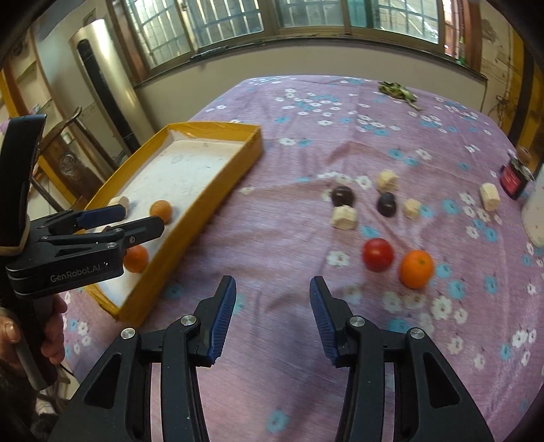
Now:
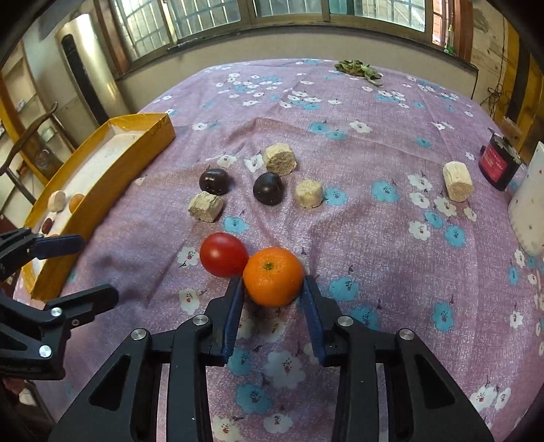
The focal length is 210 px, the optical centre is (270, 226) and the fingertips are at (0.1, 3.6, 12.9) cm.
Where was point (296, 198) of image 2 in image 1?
[406, 211]
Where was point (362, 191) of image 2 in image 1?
[439, 206]
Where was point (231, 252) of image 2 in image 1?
[389, 251]
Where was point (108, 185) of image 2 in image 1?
[215, 193]
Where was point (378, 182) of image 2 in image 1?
[445, 199]
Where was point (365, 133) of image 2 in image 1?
[428, 160]
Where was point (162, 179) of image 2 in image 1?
[278, 191]
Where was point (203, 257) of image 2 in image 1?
[367, 257]
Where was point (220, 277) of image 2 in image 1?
[377, 272]
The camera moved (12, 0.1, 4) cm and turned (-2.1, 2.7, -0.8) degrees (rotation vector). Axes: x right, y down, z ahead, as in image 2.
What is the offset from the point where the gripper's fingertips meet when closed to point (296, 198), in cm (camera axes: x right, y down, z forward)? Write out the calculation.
In image 1: (406, 211)
Lens distortion: too large to triangulate
Depth ≈ 16.2 cm
Right of the camera = (x - centre x) · depth / focal length = (296 - 270) · 16.2 / 210 = 2.0 cm
Down from the camera = (y - centre y) · depth / focal length = (198 - 226) · 16.2 / 210 = -2.2 cm
Offset = (right, down, depth) - fingertips = (2.0, -2.2, 16.2) - (0.1, 3.6, 12.9) = (1.9, -5.8, 3.3) cm
Would closing now pinch that exact spot? no
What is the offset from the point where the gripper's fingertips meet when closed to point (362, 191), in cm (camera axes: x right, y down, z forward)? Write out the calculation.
In image 1: (439, 206)
Lens distortion: too large to triangulate
Depth ≈ 16.5 cm
Right of the camera ≈ 7.9 cm
Down from the camera ≈ -3.0 cm
Offset = (right, down, depth) - fingertips = (7.9, -3.0, 16.5) - (0.1, 3.6, 12.9) = (7.8, -6.6, 3.6) cm
Would closing now pinch that exact spot? no
